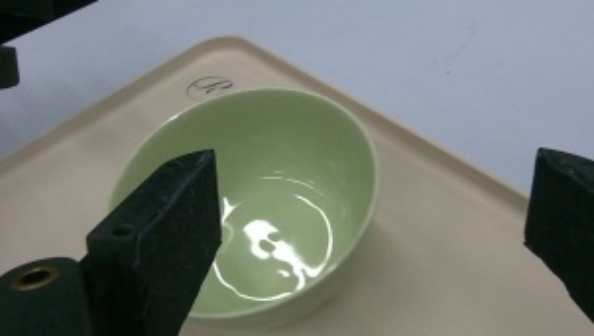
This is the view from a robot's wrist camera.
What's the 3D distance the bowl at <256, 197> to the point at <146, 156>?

68 millimeters

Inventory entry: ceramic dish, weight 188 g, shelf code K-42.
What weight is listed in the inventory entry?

188 g

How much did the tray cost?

The photo can't tell me that.

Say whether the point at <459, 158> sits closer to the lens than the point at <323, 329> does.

No

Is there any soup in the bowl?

No, the bowl is empty.

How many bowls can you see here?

Just one.

